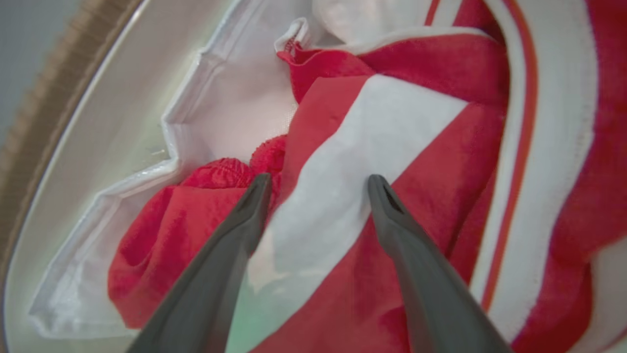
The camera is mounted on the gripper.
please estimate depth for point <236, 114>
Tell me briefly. That's 14.8 centimeters.
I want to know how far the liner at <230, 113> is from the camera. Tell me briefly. I'd say 14.5 centimeters.
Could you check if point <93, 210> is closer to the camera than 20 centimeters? yes
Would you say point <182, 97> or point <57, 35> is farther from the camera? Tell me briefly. Point <182, 97> is further.
